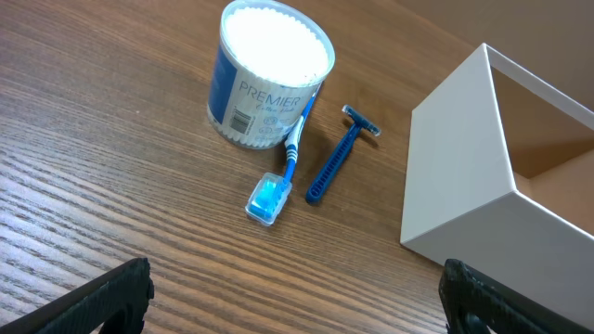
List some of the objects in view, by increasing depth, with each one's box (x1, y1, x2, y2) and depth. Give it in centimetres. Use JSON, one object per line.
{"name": "white box", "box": [401, 45, 594, 329], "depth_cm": 18.8}
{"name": "cotton swab container", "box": [207, 0, 335, 148], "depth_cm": 19.1}
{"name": "blue toothbrush", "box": [245, 84, 322, 226], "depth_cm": 21.4}
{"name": "blue razor", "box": [305, 105, 381, 204], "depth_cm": 24.2}

